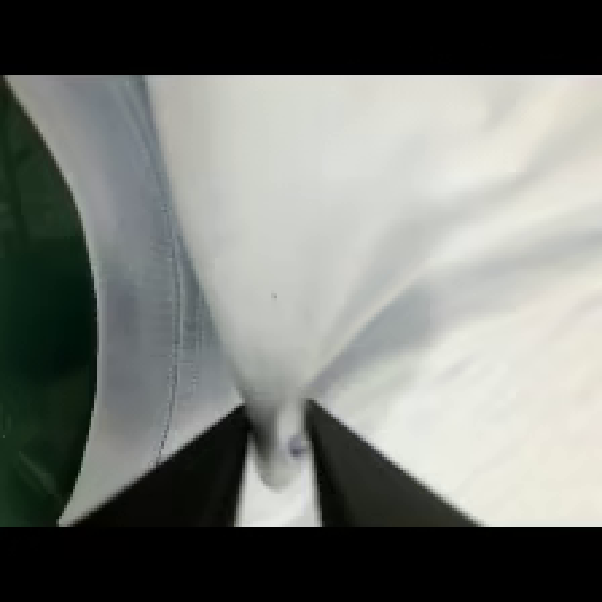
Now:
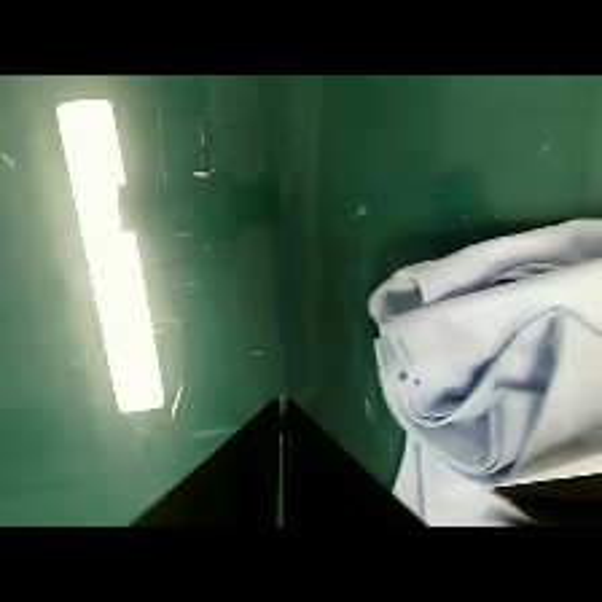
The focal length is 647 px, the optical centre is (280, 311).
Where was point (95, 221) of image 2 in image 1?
out of view
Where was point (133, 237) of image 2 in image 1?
out of view
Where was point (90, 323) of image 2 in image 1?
out of view
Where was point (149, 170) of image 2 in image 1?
out of view
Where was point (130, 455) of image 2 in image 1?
out of view
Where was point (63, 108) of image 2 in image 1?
out of view
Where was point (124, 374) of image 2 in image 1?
out of view
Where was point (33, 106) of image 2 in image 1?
out of view
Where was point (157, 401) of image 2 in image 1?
out of view
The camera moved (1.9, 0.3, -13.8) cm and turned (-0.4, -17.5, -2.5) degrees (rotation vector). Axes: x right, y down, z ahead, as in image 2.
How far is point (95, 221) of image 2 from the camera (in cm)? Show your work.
Same point in image 1: out of view, so can't triangulate
Estimated depth: about 31.5 cm
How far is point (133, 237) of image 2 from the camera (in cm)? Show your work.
Same point in image 1: out of view, so can't triangulate
Estimated depth: about 32.0 cm
